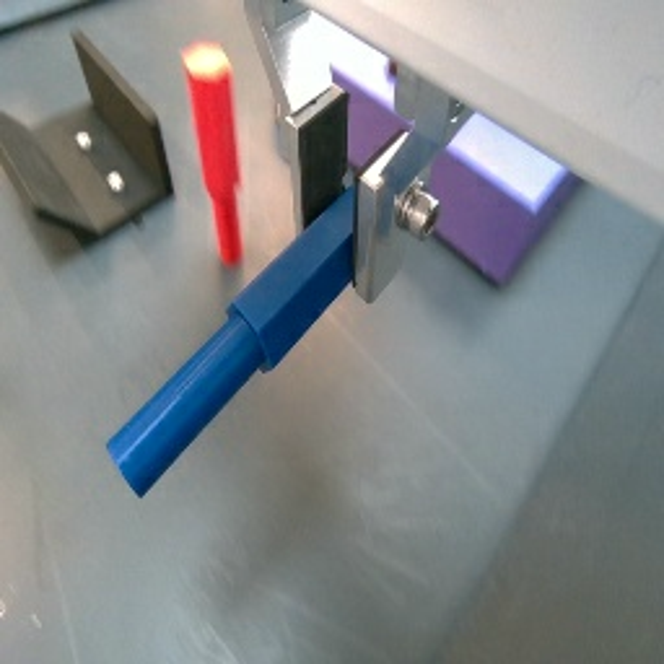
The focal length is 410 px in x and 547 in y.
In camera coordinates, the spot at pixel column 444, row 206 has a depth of 27.5 cm.
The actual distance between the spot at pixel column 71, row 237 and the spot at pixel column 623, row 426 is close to 34.1 cm.
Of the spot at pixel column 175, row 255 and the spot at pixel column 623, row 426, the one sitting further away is the spot at pixel column 175, row 255.
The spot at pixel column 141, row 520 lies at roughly 19.2 cm from the camera.
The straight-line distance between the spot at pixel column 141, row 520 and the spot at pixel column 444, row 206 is 23.0 cm.
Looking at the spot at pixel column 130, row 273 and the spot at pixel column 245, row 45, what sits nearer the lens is the spot at pixel column 130, row 273.
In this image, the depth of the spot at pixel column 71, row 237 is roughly 27.5 cm.
